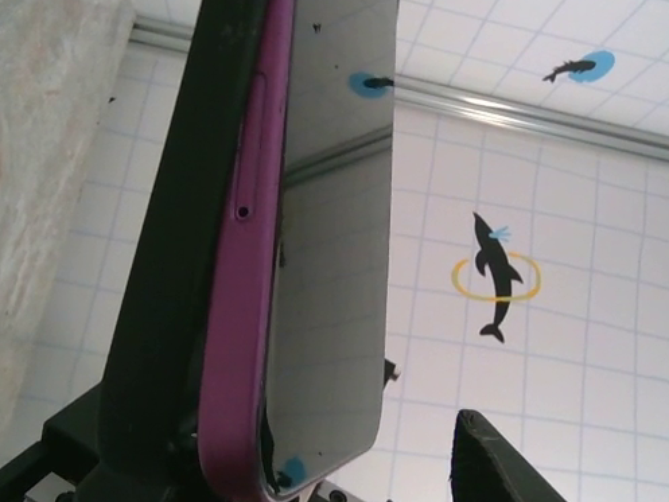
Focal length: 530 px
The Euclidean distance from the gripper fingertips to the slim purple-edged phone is 4 cm.
